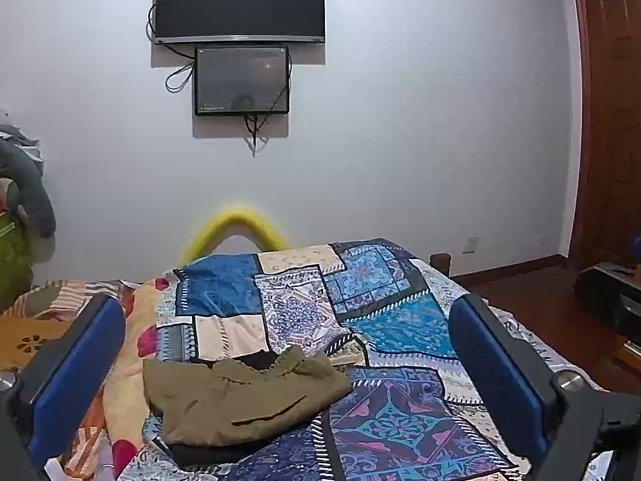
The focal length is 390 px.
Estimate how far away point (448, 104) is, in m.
1.862
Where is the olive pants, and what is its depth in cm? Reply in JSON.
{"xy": [244, 394], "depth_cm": 55.4}
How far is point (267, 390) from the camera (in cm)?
55.3
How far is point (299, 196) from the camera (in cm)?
179.9
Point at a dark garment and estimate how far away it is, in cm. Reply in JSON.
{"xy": [199, 453], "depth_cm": 45.5}
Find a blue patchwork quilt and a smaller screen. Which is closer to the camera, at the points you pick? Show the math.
Blue patchwork quilt: pixel (406, 420), depth ≈ 46.0 cm
Smaller screen: pixel (242, 81), depth ≈ 158.9 cm
Comparison: 46.0 < 158.9
Closer: blue patchwork quilt
